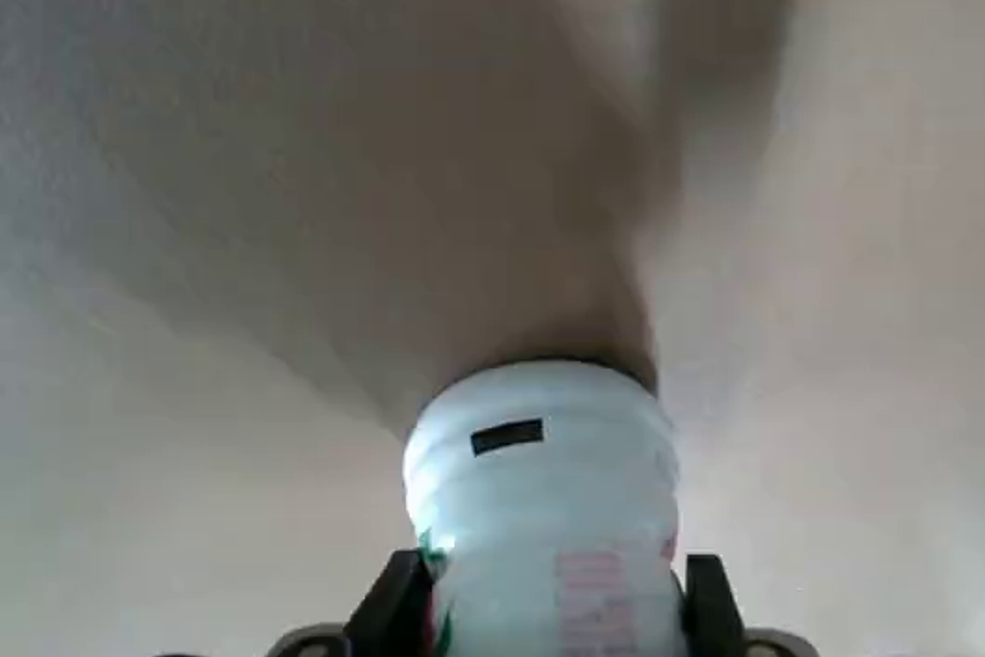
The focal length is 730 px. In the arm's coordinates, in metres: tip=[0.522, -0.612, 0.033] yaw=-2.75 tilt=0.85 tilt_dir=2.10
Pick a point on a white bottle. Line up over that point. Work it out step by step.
White bottle: pixel (540, 464)
Going straight down, the gripper lands at: (542, 433)
Error right in the picture ≈ 0.001 m
Error up in the picture ≈ 0.030 m, after correcting for the viewing angle (in raw pixels, the point is below the landing spot)
Picture right, in the arm's axes = (cos(yaw), sin(yaw)) = (cos(-2.75), sin(-2.75)) = (-0.924, -0.382)
Picture up, in the arm's axes = (-sin(yaw), cos(yaw)) = (0.382, -0.924)
Move = error right * picture right + error up * picture up = 0.001 * (-0.924, -0.382) + 0.030 * (0.382, -0.924) = (0.011, -0.028) m
Target = tip + move = (0.522, -0.612) + (0.011, -0.028) = (0.533, -0.640) m
Distance to move = sqrt(0.011^2 + (-0.028)^2) = 0.030 m
Lined up already (within 0.02 m)? 0.030 >= 0.02, so no
